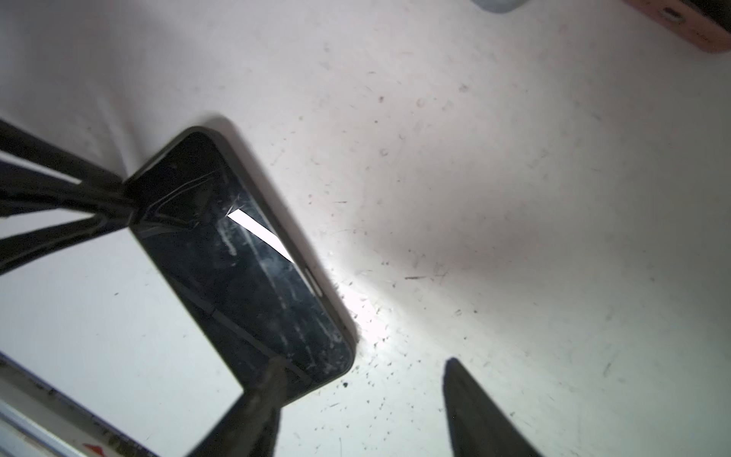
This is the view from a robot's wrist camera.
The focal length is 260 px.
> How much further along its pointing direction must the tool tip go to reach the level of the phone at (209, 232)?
0.06 m along the approach axis.
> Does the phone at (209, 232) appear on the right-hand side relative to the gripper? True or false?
False.
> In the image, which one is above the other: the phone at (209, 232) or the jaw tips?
The phone at (209, 232) appears above the jaw tips in the image.
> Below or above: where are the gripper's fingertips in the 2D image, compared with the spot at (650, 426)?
The gripper's fingertips appear above the spot at (650, 426) in the 2D image.
